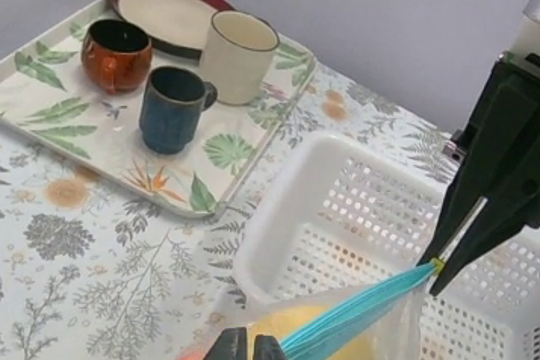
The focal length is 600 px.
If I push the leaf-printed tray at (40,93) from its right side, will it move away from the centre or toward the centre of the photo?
away from the centre
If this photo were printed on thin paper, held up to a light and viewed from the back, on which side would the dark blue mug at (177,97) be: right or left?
right
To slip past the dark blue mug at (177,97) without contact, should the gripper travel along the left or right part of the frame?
right
